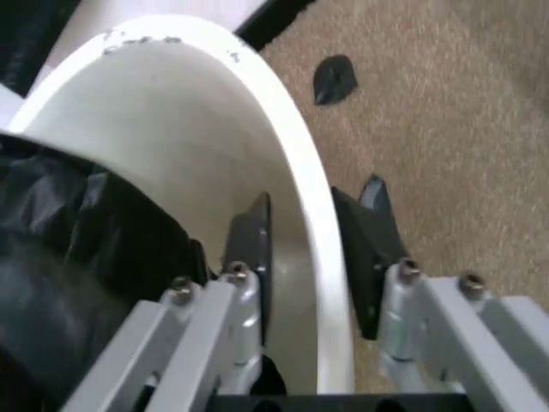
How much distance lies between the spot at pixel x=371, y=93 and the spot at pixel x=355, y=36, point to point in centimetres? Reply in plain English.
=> Just about 7.8 cm.
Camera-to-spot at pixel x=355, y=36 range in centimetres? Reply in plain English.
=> It's roughly 41.6 cm from the lens.
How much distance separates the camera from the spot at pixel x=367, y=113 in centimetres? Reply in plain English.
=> Approximately 38.4 cm.
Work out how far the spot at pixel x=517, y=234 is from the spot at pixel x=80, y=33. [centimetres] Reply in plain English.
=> Around 53.9 cm, point to point.
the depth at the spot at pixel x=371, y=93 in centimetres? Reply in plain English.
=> 38.8 cm from the camera.
